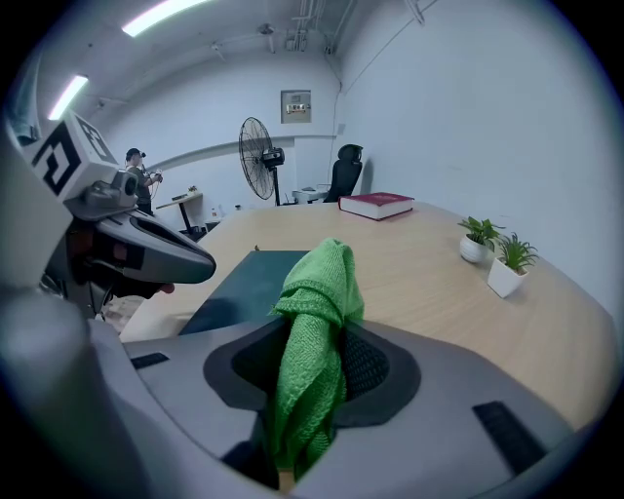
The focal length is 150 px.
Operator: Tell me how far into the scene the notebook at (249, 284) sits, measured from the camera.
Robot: 0.172 metres
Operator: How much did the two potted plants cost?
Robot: Can't tell from the photo.
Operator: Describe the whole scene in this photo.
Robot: A gripper holds a green cloth over a light wooden table, with a dark flat mat or folder, a thick red book and two small potted plants on it. Another gripper-like device with a black-and-white marker is on the left. Behind the table are a standing fan, a black office chair and a person in a cap, in a white-walled room.
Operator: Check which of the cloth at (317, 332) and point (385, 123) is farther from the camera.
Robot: point (385, 123)
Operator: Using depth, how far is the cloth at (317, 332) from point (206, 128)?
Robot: 3.074 metres
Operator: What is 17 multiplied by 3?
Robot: 51
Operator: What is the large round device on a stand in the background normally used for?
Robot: It is a fan, used to move air and cool a room.
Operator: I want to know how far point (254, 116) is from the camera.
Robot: 1.755 metres
